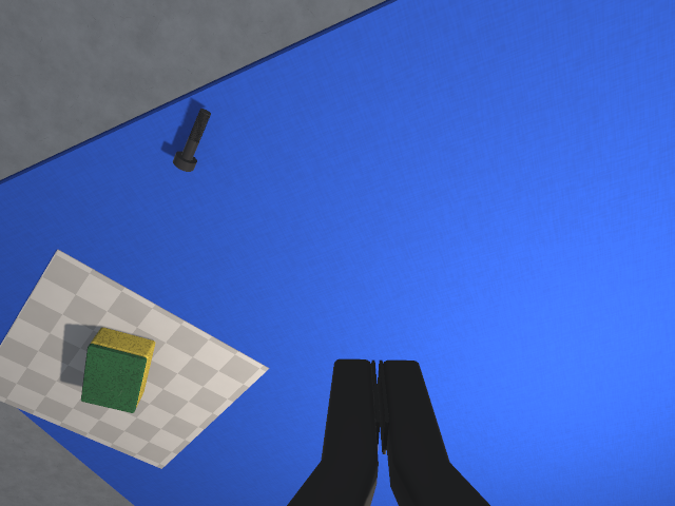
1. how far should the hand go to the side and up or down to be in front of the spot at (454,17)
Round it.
right by 8cm; up by 9cm
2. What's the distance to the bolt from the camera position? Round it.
37cm
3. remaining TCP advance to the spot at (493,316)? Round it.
32cm
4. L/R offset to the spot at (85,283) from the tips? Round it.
left by 29cm
